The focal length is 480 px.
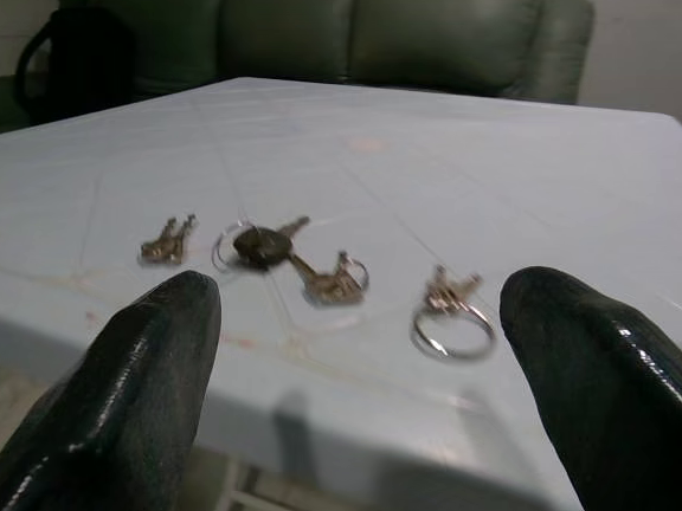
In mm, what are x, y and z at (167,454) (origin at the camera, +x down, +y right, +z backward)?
(30, -26, -70)

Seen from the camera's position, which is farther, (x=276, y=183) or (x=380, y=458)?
(x=276, y=183)

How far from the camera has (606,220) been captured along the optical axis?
361 millimetres

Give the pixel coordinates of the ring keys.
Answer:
(451, 315)

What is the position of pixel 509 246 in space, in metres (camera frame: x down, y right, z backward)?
(-0.006, 0.109, -0.312)

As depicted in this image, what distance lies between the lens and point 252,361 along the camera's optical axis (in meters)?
0.207

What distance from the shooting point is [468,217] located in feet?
1.165

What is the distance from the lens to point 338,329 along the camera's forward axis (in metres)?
0.230

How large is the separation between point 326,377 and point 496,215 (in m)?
0.217

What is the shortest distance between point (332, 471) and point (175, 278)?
0.111 metres

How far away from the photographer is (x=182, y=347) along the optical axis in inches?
3.03

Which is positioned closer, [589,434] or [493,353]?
[589,434]

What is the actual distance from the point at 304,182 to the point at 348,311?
0.623ft

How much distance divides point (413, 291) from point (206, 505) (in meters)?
0.815

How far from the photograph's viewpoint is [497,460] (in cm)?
16.5

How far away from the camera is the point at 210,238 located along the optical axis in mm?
305

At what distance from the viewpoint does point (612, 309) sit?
2.93 inches

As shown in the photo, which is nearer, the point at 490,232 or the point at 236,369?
the point at 236,369
